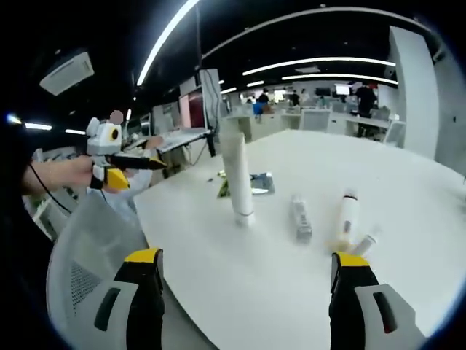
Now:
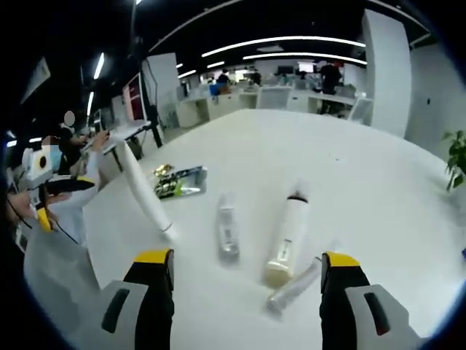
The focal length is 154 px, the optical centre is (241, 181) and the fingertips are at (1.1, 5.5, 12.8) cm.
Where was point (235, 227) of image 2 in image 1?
[306, 215]
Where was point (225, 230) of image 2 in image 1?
[301, 215]
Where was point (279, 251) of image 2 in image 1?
[342, 229]
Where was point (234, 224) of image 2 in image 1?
[305, 212]
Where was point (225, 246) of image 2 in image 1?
[302, 225]
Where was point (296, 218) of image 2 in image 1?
[352, 209]
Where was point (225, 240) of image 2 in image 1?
[302, 222]
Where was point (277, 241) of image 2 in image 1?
[339, 224]
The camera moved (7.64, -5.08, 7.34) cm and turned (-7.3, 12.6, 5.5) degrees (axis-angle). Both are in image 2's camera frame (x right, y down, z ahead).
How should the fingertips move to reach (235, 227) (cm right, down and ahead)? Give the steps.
Same point in image 1: (306, 215)
Lens distortion: small
With the camera's turn undone = (306, 215) rotated by (7.3, -12.6, -5.5) degrees = (270, 189)
Shift in y = 189 - 227 = -38 px
Pixels from centre = 189 - 181 = 8 px
Depth = (focal length · move down - pixels from centre · move ahead) / shift = (154 · (-5.08) - 8 · 7.34) / (-38) = (-782.32 - 58.72) / (-38) = -841.04 / (-38) = 22.1 cm
Right of the camera ≈ -0.9 cm
Down from the camera ≈ 6.8 cm
Offset = (right, down, depth) - fingertips = (-0.9, 6.8, 22.1) - (1.1, 5.5, 12.8) = (-2.0, 1.3, 9.3) cm
Between the fingers? no
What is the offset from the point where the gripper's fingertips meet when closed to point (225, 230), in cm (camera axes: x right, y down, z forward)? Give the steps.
Same point in image 1: (301, 215)
Lens distortion: too large to triangulate
Estimated depth ≈ 21.5 cm
Right of the camera ≈ -2.4 cm
Down from the camera ≈ 7.1 cm
Offset = (right, down, depth) - fingertips = (-2.4, 7.1, 21.5) - (1.1, 5.5, 12.8) = (-3.5, 1.6, 8.7) cm
Between the fingers? no
